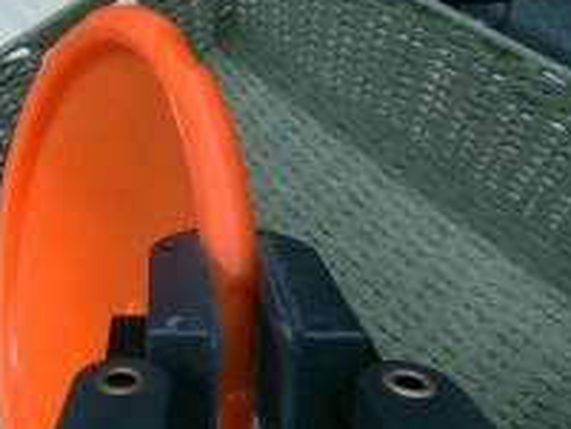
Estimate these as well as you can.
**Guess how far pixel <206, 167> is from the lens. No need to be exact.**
Approx. 10 cm.

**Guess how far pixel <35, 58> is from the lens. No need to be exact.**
Approx. 39 cm.

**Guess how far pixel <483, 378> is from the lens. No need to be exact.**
Approx. 38 cm.

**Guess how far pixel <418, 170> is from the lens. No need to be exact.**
Approx. 46 cm.

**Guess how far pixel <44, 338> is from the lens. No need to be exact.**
Approx. 22 cm.

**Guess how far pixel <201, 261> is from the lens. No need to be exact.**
Approx. 9 cm.

